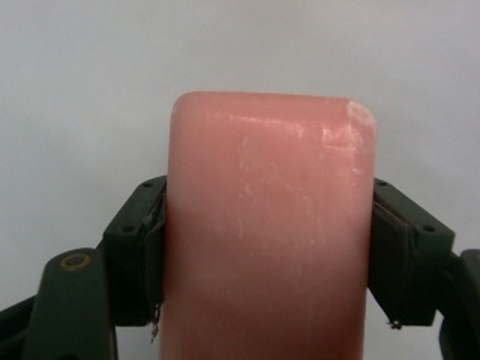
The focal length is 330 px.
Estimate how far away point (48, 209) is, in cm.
15.4
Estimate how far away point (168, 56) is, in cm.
15.8
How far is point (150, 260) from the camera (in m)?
0.069
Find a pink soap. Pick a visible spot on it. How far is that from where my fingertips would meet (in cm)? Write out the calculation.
Where the fingertips would meet: pixel (259, 204), depth ≈ 11.2 cm
Pink soap: pixel (270, 170), depth ≈ 6.4 cm
Ahead = object depth - fingertip depth = 6.4 - 11.2 = -4.8 cm
Right of the fingertips ≈ -0.2 cm
Down from the fingertips ≈ -1.0 cm
Total distance = sqrt(ahead^2 + right^2 + down^2) = sqrt((-4.8)^2 + (-0.2)^2 + (-1.0)^2) = 4.9 cm
